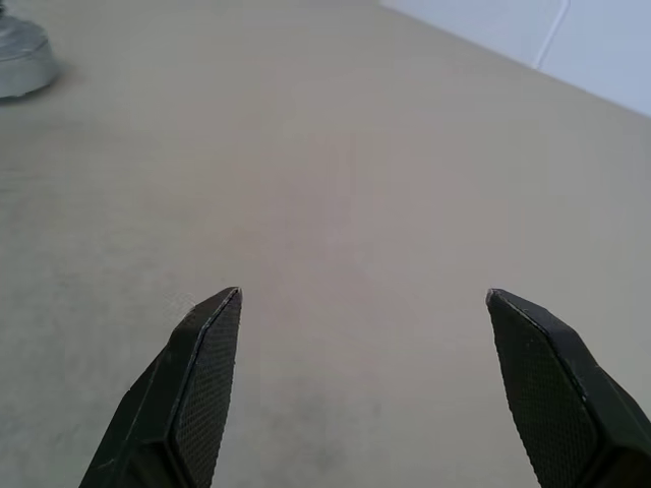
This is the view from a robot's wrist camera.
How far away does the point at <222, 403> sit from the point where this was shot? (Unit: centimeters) About 8 cm.
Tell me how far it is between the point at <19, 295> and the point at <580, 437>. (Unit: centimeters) About 20 cm.
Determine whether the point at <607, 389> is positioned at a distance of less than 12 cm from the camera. Yes.
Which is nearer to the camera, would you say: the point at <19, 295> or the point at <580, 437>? The point at <580, 437>.
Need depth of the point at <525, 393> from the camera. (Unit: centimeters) About 8 cm.
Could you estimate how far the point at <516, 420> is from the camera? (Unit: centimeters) About 9 cm.
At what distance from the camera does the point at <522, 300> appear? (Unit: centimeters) About 9 cm.
